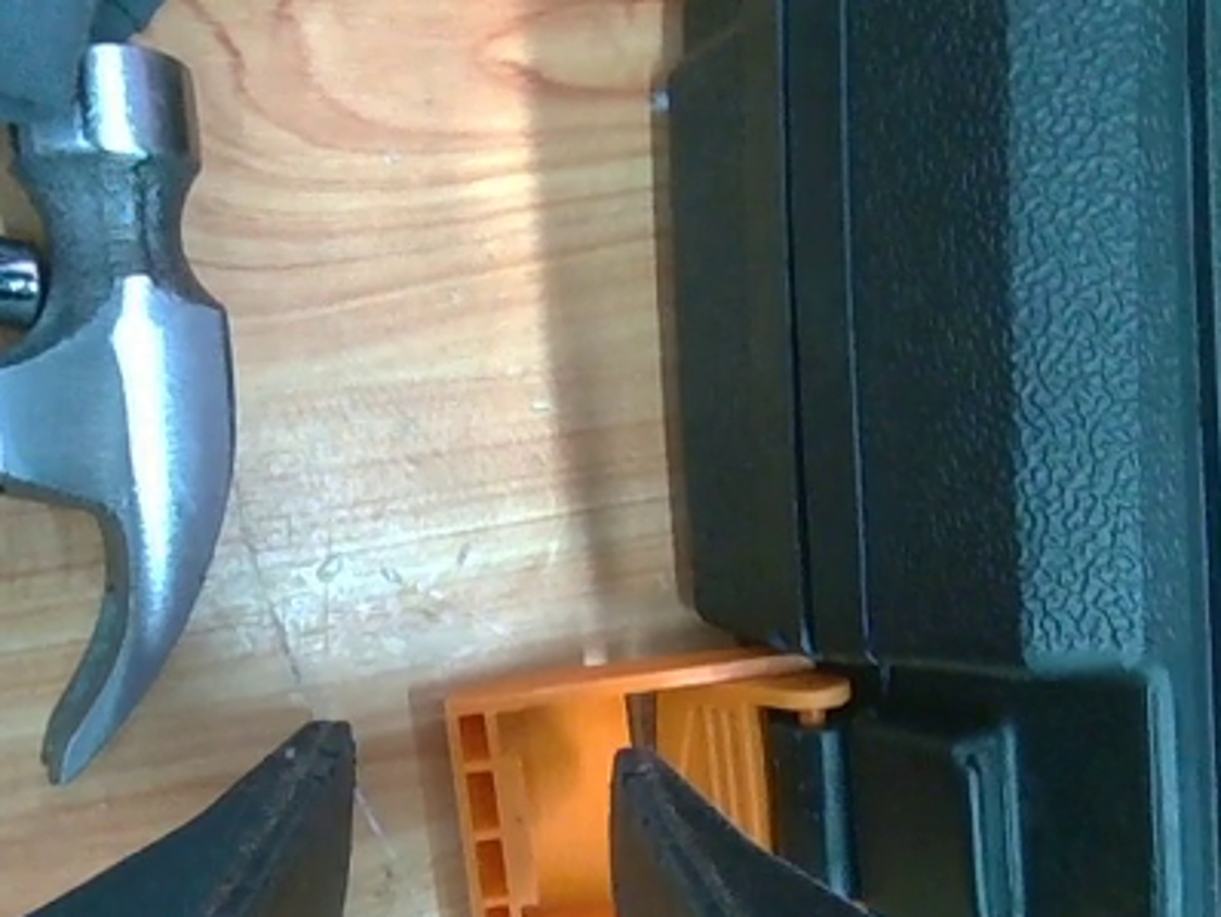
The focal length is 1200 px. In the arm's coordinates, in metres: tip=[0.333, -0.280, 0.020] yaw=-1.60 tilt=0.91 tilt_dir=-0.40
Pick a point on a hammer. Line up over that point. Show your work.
Hammer: at (102, 415)
Spot straight below the gripper: (473, 767)
Gap right in the image ≈ -0.046 m
Gap up in the image ≈ 0.039 m
Image right, in the arm's axes = (cos(yaw), sin(yaw)) = (cos(-1.60), sin(-1.60)) = (-0.029, -1.000)
Image up, in the arm's axes = (-sin(yaw), cos(yaw)) = (1.000, -0.029)
Move = gap right × image right + gap up × image up = -0.046 × (-0.029, -1.000) + 0.039 × (1.000, -0.029) = (0.040, 0.045) m
Goal = tip + move = (0.333, -0.280) + (0.040, 0.045) = (0.373, -0.235) m
Length of the move = √(0.040² + 0.045²) = 0.060 m
Already lined up (within 0.02 m)? 0.060 ≥ 0.02, so no
